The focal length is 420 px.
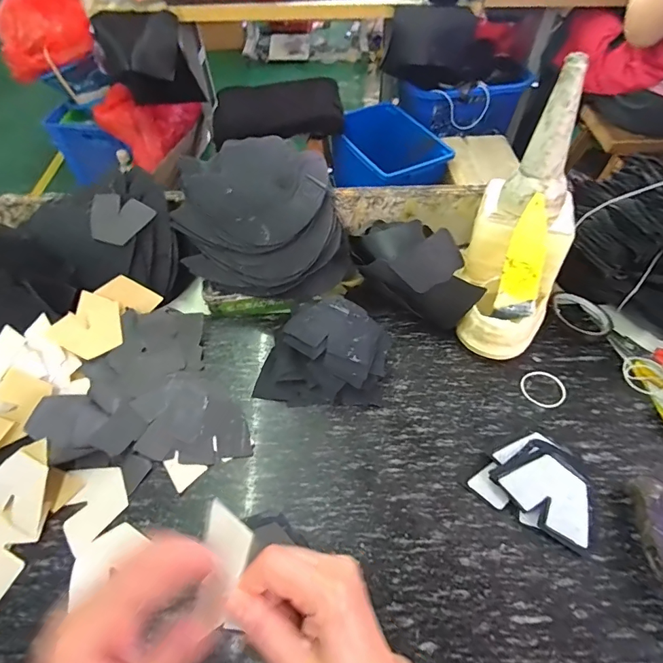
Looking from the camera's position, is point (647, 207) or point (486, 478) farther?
point (647, 207)

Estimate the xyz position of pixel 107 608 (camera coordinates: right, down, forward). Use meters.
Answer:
(-0.124, 0.153, 0.232)

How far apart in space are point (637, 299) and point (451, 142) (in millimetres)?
1057

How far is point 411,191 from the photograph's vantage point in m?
0.56

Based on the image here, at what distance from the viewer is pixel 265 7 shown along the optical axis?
1.28m

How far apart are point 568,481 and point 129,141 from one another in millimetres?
1847

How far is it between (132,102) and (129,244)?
1349 millimetres

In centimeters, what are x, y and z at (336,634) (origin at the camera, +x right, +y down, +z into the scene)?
(0.3, 16.5, 22.9)

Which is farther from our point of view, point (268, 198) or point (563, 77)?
point (268, 198)

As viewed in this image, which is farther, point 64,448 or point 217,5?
point 217,5

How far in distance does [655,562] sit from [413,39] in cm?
147.5

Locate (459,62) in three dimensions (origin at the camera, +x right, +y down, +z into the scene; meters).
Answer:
(0.408, -0.858, 1.338)

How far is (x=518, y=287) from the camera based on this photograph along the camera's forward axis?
0.47 meters

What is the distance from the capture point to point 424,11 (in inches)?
50.28

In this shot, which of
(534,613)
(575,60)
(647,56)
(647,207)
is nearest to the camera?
(534,613)

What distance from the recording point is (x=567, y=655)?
33.1cm

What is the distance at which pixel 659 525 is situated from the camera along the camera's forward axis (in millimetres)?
361

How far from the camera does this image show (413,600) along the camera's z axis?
35.4cm

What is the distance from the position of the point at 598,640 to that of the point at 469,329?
29.5cm

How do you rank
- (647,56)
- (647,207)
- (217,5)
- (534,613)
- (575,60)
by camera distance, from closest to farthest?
(534,613), (575,60), (647,207), (647,56), (217,5)

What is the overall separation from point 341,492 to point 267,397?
0.13 m

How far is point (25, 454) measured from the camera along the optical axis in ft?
1.32

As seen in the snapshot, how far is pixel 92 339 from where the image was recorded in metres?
0.48
